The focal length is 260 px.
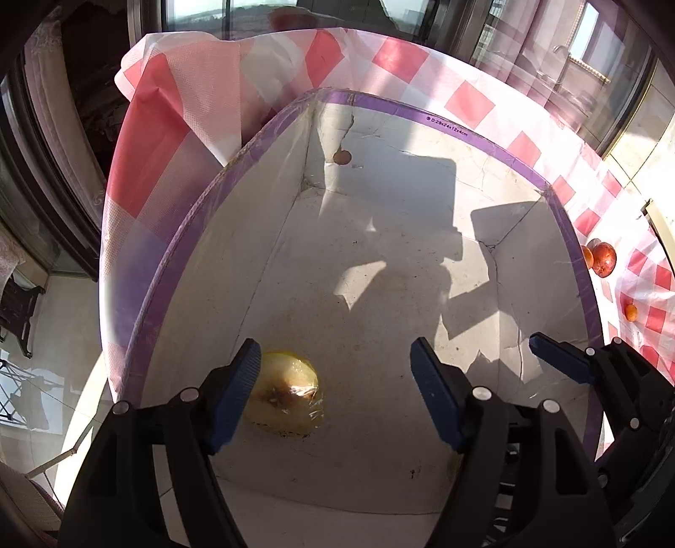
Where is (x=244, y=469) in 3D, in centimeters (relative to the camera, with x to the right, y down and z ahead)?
(-6.8, 14.0, 14.3)

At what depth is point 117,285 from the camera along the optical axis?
0.261 ft

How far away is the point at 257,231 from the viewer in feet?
0.594

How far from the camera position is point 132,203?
0.077 meters

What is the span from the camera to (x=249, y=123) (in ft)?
0.435

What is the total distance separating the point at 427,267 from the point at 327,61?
22.7 centimetres

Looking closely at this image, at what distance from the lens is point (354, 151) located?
228 mm

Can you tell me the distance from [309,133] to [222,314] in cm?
16.7

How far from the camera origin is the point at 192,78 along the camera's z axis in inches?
2.91

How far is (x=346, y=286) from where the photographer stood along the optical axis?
225 millimetres

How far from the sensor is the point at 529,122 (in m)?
0.240

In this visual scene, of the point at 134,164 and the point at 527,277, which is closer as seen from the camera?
the point at 134,164

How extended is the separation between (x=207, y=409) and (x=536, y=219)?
0.289 meters

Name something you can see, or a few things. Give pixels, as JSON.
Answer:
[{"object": "small orange", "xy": [630, 313]}, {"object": "red fruit", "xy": [604, 264]}]

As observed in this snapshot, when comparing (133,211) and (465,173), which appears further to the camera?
(465,173)

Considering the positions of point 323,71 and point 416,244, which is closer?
point 323,71

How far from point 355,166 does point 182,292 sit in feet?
0.665

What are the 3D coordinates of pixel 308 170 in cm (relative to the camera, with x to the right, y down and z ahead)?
(-2.9, -10.9, 24.9)
